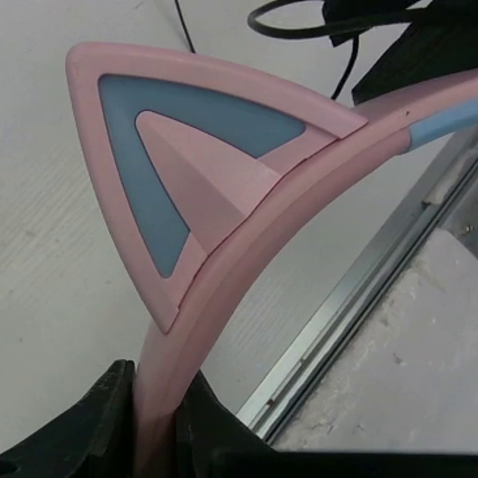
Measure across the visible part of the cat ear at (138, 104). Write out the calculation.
Physical span ≈ 4.0 cm
Edges: (77, 46), (251, 212)
Span in the image = sqrt((251 - 77)^2 + (212 - 46)^2) = 240 px
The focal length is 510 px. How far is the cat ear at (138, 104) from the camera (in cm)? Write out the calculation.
Depth = focal length * physical span / span in the image = 510 * 4.0 / 240 = 8.5 cm
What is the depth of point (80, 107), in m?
0.084
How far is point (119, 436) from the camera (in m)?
0.101
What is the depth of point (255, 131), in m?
0.089
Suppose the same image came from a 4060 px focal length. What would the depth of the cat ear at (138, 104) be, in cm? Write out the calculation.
Depth = focal length * physical span / span in the image = 4060 * 4.0 / 240 = 67.7 cm
